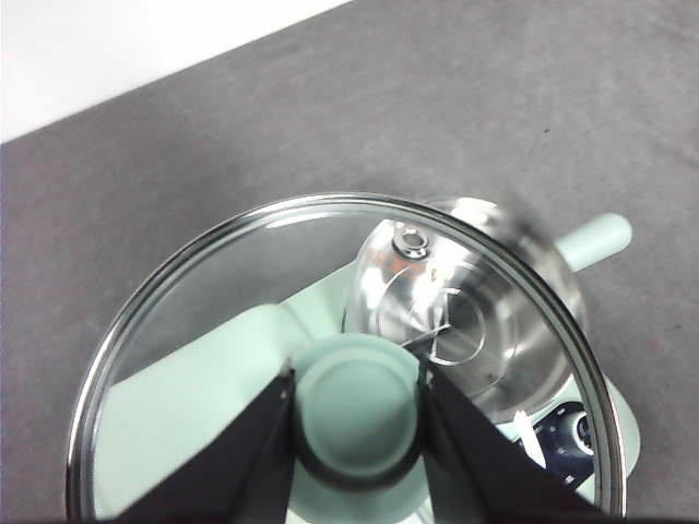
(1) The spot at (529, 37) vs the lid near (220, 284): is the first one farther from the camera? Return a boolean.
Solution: True
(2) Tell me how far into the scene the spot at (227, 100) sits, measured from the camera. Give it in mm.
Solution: Approximately 547 millimetres.
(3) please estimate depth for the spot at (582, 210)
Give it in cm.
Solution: About 53.2 centimetres from the camera.
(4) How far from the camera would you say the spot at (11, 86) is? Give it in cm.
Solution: Looks like 45.2 centimetres.
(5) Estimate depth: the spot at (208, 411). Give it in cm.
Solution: Depth: 33.2 centimetres.
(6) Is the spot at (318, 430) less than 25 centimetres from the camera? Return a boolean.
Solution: True
